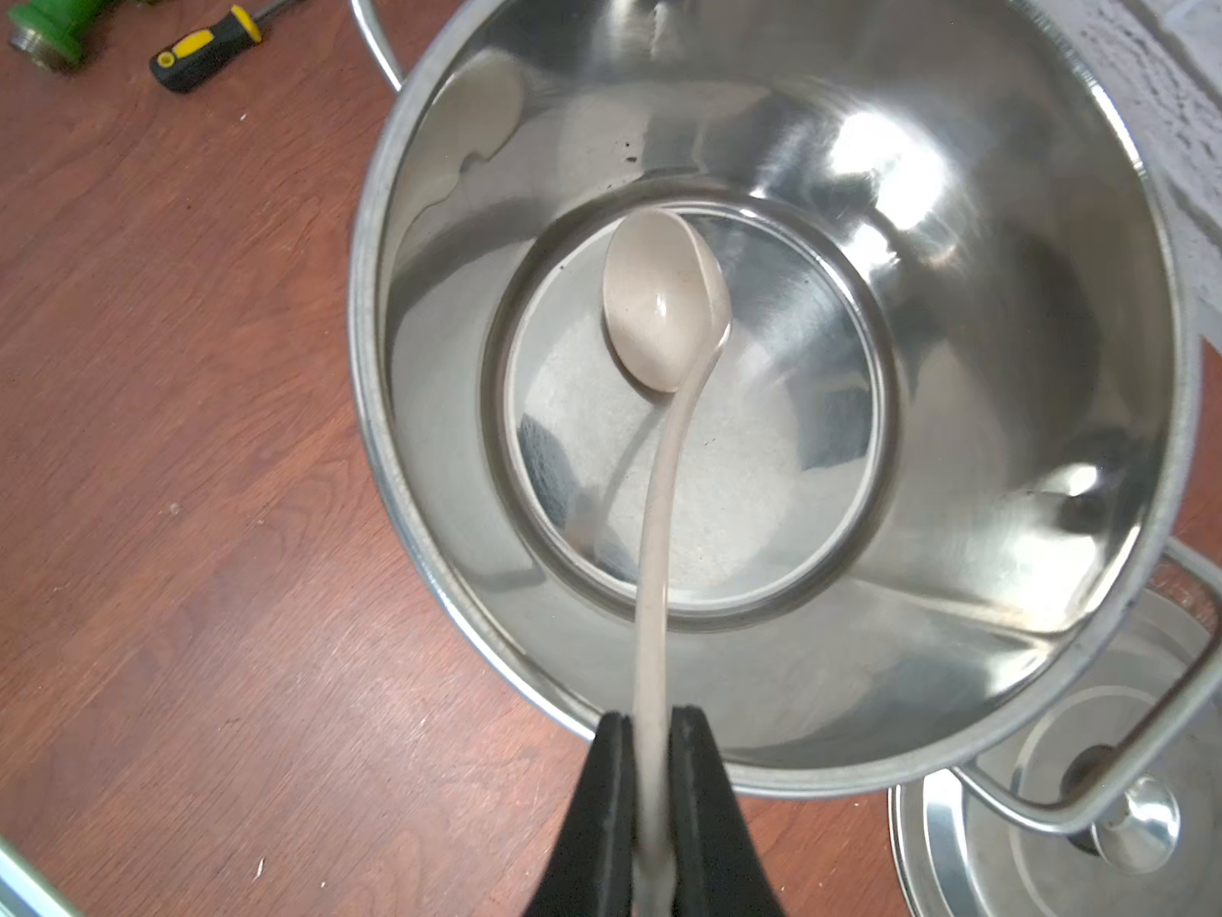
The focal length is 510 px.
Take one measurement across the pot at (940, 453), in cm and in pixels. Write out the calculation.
Actual size ≈ 24.9 cm
Edges: (360, 416), (1195, 416)
Apparent size = 1195 − 360 = 835 px
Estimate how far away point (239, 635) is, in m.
0.28
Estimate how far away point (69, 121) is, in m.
0.29
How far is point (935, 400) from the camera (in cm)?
28.0
